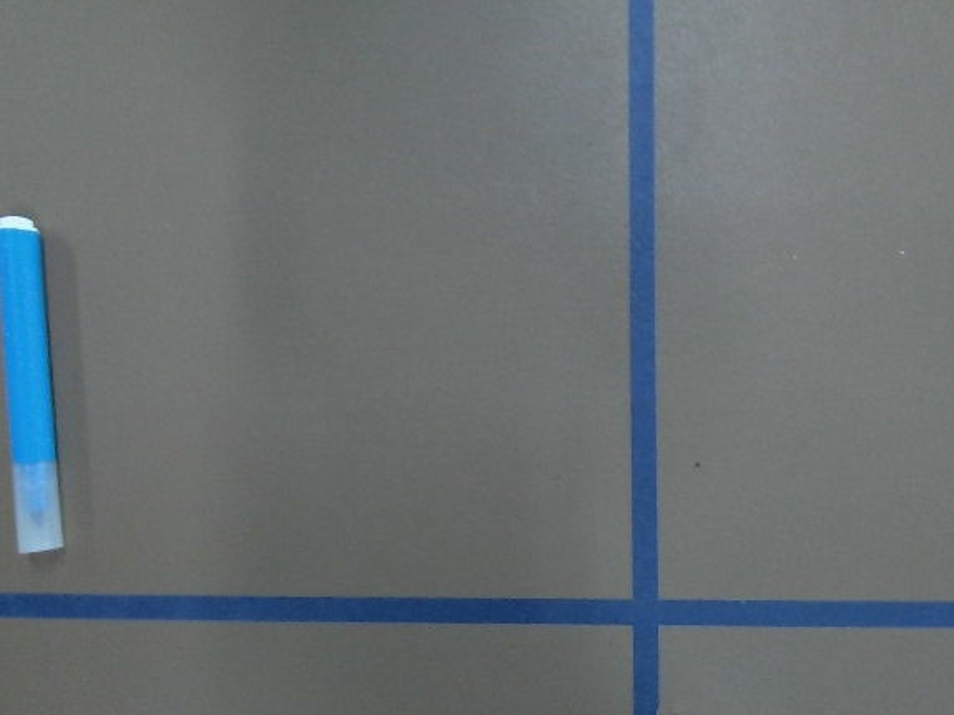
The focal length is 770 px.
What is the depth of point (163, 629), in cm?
30.7
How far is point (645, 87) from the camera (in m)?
0.305
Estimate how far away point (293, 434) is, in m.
0.307
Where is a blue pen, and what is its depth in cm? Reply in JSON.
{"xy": [39, 522], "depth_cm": 30.1}
